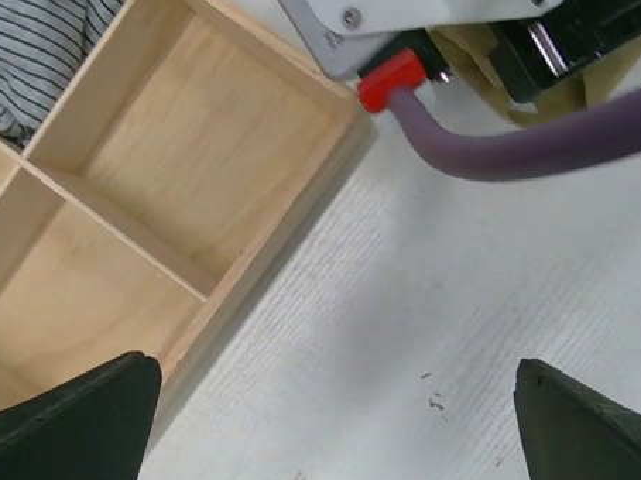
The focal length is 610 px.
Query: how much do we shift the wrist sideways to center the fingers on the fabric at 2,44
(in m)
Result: 0.16m to the left
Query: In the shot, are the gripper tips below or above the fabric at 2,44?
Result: below
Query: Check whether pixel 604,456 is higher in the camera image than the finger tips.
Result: no
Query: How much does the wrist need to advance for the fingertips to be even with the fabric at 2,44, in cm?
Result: 18cm
